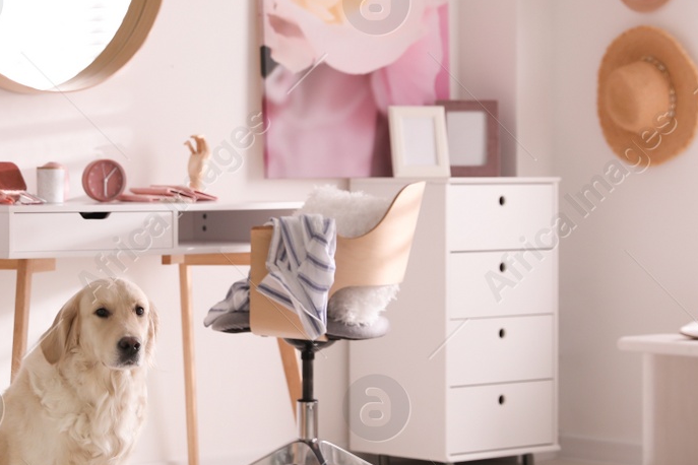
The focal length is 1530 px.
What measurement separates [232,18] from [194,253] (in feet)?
3.27

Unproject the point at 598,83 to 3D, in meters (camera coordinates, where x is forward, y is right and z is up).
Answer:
(5.54, 0.88, 0.53)

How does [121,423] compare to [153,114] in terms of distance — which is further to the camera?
[153,114]

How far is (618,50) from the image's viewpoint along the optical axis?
5472 mm

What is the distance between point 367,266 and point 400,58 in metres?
1.63

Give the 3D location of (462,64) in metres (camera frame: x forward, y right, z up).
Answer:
(5.77, 0.42, 0.63)

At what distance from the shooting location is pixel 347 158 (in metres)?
5.39

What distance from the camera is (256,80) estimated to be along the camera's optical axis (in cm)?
520

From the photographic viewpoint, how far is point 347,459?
417 cm

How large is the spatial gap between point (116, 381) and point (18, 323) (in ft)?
2.95

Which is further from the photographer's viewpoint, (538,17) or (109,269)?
(538,17)

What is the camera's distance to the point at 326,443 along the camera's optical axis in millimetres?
4231

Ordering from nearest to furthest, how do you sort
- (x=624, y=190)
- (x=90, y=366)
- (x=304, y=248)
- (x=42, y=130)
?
1. (x=90, y=366)
2. (x=304, y=248)
3. (x=42, y=130)
4. (x=624, y=190)

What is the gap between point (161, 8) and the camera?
4919 mm

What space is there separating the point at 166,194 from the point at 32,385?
1.34m

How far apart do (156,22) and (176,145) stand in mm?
405

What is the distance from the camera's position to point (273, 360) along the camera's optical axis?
5275 millimetres

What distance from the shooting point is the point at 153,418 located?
489cm

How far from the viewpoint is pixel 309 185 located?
533 cm

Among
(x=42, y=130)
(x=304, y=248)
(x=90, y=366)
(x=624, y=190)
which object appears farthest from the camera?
(x=624, y=190)

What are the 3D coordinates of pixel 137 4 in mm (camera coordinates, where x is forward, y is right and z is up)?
(4903, -683, 740)

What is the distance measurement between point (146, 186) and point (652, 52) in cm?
184

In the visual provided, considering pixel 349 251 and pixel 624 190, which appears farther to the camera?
pixel 624 190
